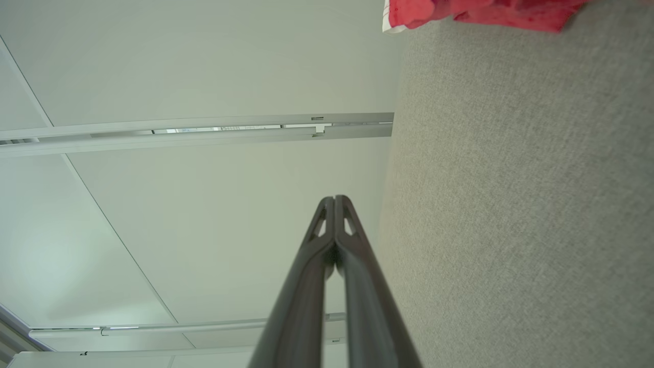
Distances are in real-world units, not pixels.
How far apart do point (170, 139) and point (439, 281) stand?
0.740 meters

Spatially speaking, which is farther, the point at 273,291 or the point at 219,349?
the point at 219,349

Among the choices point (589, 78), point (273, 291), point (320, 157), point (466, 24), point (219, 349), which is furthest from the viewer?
point (219, 349)

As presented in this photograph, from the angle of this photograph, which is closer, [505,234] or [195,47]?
[505,234]

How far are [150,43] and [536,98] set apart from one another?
74.7 centimetres

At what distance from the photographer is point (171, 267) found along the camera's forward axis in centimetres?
99.0

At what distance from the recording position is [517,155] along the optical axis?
6.05 inches

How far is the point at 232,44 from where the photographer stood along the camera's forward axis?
60.1 cm

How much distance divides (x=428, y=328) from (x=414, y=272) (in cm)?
6.3

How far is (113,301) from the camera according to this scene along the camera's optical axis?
1.084 meters

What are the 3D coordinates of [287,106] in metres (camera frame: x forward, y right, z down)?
(0.696, -0.111, -0.208)

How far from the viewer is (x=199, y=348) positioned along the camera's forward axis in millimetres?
1361

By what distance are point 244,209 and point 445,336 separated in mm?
740

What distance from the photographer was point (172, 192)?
2.639 feet

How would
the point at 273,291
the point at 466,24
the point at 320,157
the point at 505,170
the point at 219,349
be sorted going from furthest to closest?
the point at 219,349 > the point at 273,291 > the point at 320,157 > the point at 466,24 > the point at 505,170

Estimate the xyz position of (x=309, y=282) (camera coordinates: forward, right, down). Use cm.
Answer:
(6.7, -0.5, 2.7)

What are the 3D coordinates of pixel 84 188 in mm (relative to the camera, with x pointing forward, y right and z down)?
(764, -763, 19)

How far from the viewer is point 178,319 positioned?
118.8 cm

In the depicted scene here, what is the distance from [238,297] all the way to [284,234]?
1.433 ft

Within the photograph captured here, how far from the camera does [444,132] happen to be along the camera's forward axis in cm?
23.6

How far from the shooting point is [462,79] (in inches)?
8.07

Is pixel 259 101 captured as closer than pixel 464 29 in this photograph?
No

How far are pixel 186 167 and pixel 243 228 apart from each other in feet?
0.944
